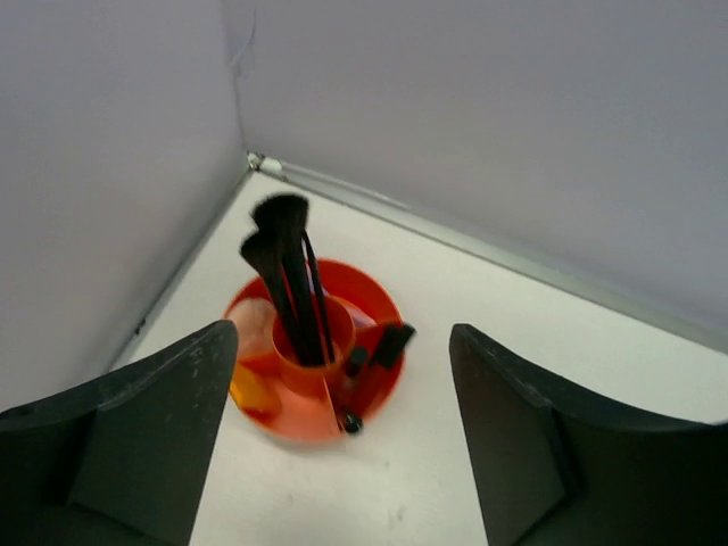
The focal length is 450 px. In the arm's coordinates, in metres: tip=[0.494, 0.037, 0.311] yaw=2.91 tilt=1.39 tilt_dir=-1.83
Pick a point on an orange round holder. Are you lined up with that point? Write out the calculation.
Orange round holder: pixel (294, 380)
Going straight down, the gripper lands at: (317, 442)
Offset right in the picture ≈ -0.021 m
Offset up in the picture ≈ 0.041 m
Picture right, in the arm's axes = (cos(yaw), sin(yaw)) = (cos(2.91), sin(2.91)) = (-0.973, 0.230)
Picture up, in the arm's axes = (-sin(yaw), cos(yaw)) = (-0.230, -0.973)
Move = offset right · picture right + offset up · picture up = -0.021 · (-0.973, 0.230) + 0.041 · (-0.230, -0.973) = (0.011, -0.045) m
New position = tip + move = (0.494, 0.037) + (0.011, -0.045) = (0.505, -0.008) m
Distance to move = √(0.011² + (-0.045)²) = 0.046 m
Lined up (within 0.02 m)? 0.046 ≥ 0.02, so no
